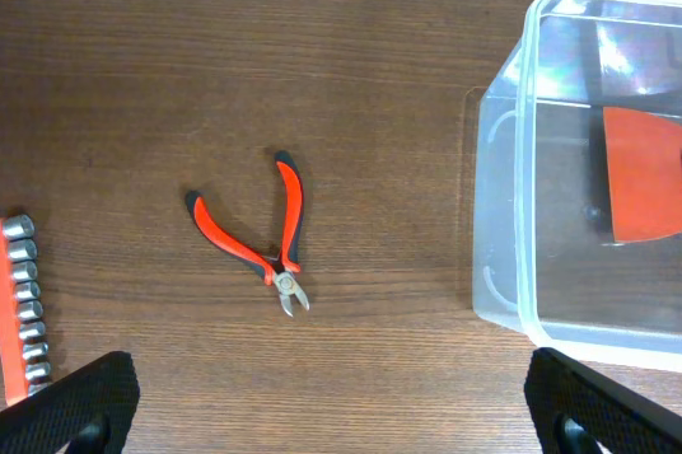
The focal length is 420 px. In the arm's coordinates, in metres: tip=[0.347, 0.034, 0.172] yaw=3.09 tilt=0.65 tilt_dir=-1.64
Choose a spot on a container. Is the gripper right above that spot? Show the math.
Container: pixel (631, 303)
Spot straight below the gripper: (329, 329)
Error right in the picture ≈ 0.208 m
Error up in the picture ≈ 0.019 m
Picture right, in the arm's axes = (cos(yaw), sin(yaw)) = (cos(3.09), sin(3.09)) = (-0.999, 0.052)
Picture up, in the arm's axes = (-sin(yaw), cos(yaw)) = (-0.052, -0.999)
Move = error right × picture right + error up × picture up = 0.208 × (-0.999, 0.052) + 0.019 × (-0.052, -0.999) = (-0.209, -0.008) m
Target = tip + move = (0.347, 0.034) + (-0.209, -0.008) = (0.138, 0.026) m
Length of the move = √((-0.209)² + (-0.008)²) = 0.209 m
Lined up (within 0.02 m)? 0.209 ≥ 0.02, so no
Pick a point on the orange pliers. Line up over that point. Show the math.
Orange pliers: pixel (275, 270)
Spot straight below the gripper: (329, 329)
Error right in the picture ≈ -0.037 m
Error up in the picture ≈ 0.038 m
Picture right, in the arm's axes = (cos(yaw), sin(yaw)) = (cos(3.09), sin(3.09)) = (-0.999, 0.052)
Picture up, in the arm's axes = (-sin(yaw), cos(yaw)) = (-0.052, -0.999)
Move = error right × picture right + error up × picture up = -0.037 × (-0.999, 0.052) + 0.038 × (-0.052, -0.999) = (0.035, -0.040) m
Target = tip + move = (0.347, 0.034) + (0.035, -0.040) = (0.382, -0.006) m
Length of the move = √(0.035² + (-0.040)²) = 0.053 m
Lined up before moving (within 0.02 m)? 0.053 ≥ 0.02, so no
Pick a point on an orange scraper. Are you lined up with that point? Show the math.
Orange scraper: pixel (673, 178)
Spot straight below the gripper: (329, 329)
Error right in the picture ≈ 0.248 m
Error up in the picture ≈ 0.108 m
Picture right, in the arm's axes = (cos(yaw), sin(yaw)) = (cos(3.09), sin(3.09)) = (-0.999, 0.052)
Picture up, in the arm's axes = (-sin(yaw), cos(yaw)) = (-0.052, -0.999)
Move = error right × picture right + error up × picture up = 0.248 × (-0.999, 0.052) + 0.108 × (-0.052, -0.999) = (-0.253, -0.095) m
Target = tip + move = (0.347, 0.034) + (-0.253, -0.095) = (0.094, -0.061) m
Length of the move = √((-0.253)² + (-0.095)²) = 0.270 m
Lined up (within 0.02 m)? 0.270 ≥ 0.02, so no
